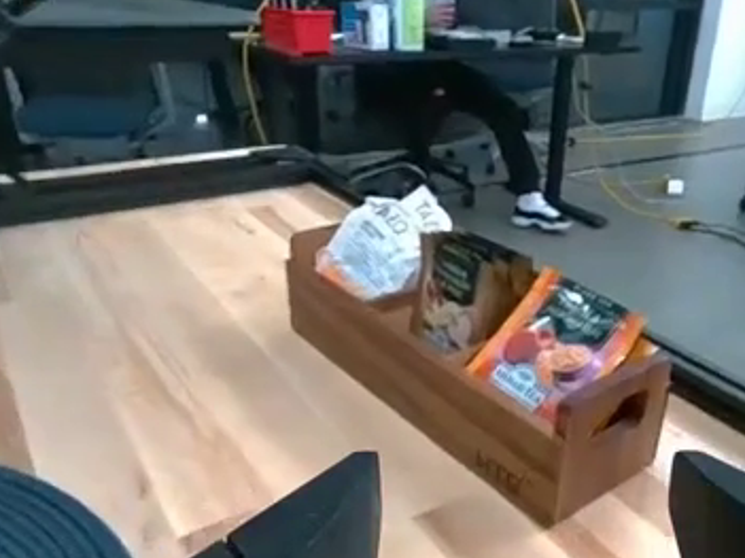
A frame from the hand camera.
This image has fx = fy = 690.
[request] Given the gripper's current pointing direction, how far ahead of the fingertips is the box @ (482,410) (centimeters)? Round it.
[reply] 19 centimeters
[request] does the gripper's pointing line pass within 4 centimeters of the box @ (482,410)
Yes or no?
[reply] no
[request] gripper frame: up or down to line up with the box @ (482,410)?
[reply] down
